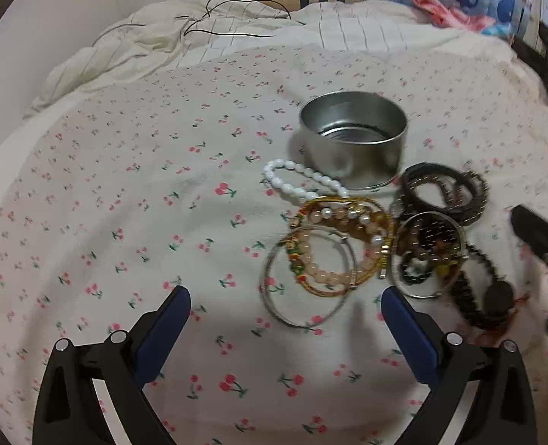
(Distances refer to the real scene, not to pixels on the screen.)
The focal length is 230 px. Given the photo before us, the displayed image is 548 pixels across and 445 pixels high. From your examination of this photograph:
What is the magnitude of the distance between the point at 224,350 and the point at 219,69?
43.3 cm

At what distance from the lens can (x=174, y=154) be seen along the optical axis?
0.695 feet

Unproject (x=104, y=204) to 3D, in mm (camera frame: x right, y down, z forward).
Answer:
(-157, -17, 175)

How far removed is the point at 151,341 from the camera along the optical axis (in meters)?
0.066

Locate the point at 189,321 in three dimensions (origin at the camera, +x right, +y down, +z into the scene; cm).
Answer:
(-5.4, 6.3, 13.2)

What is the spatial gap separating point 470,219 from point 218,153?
0.218m

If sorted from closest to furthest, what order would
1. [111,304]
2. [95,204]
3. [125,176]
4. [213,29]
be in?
[111,304]
[95,204]
[125,176]
[213,29]

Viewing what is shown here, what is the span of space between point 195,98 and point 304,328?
32.3 centimetres

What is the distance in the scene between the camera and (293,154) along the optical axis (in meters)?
0.200

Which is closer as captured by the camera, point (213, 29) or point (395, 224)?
point (395, 224)

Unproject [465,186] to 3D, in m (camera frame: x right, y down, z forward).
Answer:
(0.174, -0.033, 0.158)

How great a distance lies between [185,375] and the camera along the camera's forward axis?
10.9 cm

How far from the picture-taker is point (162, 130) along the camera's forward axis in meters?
0.235

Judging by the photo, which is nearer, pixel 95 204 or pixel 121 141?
pixel 95 204

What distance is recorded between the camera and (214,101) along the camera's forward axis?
279 millimetres

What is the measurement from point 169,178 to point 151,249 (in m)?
0.061

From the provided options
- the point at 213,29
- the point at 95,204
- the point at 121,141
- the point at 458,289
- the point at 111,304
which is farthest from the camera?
the point at 213,29

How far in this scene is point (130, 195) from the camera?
17.9 cm

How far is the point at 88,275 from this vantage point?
14.1cm

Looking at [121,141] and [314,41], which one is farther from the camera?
[314,41]

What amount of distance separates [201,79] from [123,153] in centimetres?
21.7

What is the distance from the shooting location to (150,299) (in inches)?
5.53

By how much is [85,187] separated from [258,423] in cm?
27.3
